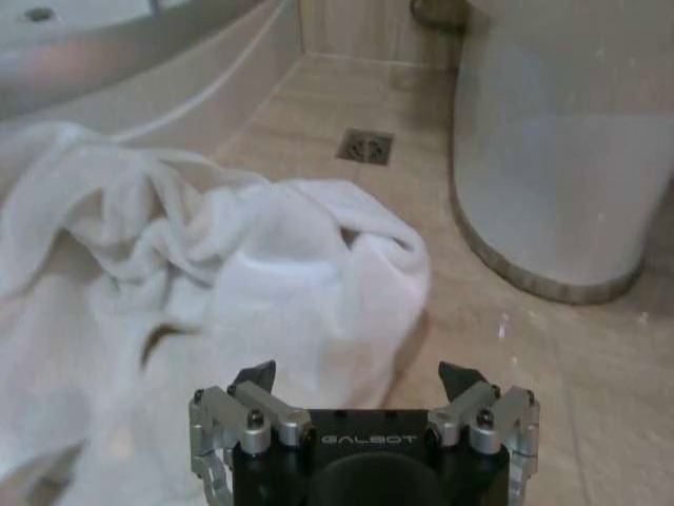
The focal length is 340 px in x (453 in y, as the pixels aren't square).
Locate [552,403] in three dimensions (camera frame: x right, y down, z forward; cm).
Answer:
(22.9, 11.9, 36.5)

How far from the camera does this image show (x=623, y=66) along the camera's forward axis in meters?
0.313

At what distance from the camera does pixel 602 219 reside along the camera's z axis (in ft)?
1.330

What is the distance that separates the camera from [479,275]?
0.482 meters

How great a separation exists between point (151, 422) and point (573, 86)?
1.536ft

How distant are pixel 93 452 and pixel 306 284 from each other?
0.223 m

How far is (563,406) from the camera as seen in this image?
1.188 ft

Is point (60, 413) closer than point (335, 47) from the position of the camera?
Yes

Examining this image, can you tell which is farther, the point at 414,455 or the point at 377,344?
the point at 377,344

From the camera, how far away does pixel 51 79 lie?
0.473m

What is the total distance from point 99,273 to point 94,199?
77mm

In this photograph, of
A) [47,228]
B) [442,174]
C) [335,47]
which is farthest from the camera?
[335,47]

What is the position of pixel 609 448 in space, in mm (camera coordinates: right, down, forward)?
(267, 143, 335)

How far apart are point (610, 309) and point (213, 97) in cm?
69.9

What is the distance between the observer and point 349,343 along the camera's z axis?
332 millimetres

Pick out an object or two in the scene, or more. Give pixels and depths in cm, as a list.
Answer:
- floor drain [365, 144]: 70.9 cm

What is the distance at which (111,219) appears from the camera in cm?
41.6

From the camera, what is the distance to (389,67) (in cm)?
92.8
